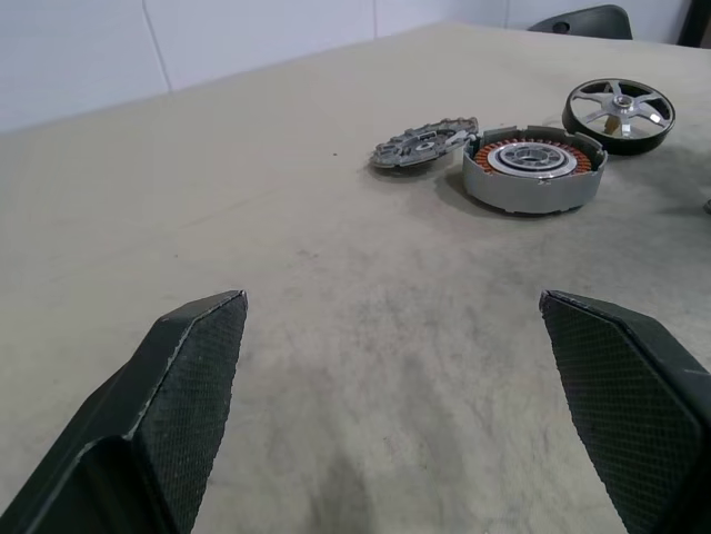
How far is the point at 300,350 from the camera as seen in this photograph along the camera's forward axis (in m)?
0.207

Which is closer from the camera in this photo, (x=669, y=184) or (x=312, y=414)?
(x=312, y=414)

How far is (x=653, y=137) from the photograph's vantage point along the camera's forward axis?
319 mm

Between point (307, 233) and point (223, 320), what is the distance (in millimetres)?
201

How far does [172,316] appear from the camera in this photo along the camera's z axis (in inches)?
3.08

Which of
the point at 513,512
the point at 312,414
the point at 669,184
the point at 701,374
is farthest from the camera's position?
the point at 669,184

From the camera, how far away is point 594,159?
0.290 metres

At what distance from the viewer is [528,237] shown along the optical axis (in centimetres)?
25.8

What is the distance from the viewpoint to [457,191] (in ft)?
1.009

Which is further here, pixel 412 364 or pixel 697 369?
pixel 412 364

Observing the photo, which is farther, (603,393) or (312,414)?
(312,414)

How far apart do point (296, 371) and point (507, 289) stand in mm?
114

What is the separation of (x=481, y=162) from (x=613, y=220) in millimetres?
92

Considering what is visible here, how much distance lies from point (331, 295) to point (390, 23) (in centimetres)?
76.7

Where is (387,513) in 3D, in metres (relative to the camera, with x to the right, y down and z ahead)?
(0.011, 0.083, 0.146)

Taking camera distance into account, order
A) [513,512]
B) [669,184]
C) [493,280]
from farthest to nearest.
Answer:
[669,184] > [493,280] > [513,512]

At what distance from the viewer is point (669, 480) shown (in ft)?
0.202

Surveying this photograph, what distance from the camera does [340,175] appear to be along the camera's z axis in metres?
0.345

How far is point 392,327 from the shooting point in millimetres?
213

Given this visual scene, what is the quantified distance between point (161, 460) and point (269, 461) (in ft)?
0.371

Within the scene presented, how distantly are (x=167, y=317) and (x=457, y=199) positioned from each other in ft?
0.820

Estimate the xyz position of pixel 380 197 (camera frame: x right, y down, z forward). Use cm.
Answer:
(1.8, -5.0, 31.2)

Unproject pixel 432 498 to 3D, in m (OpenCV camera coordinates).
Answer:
(0.026, 0.080, 0.149)
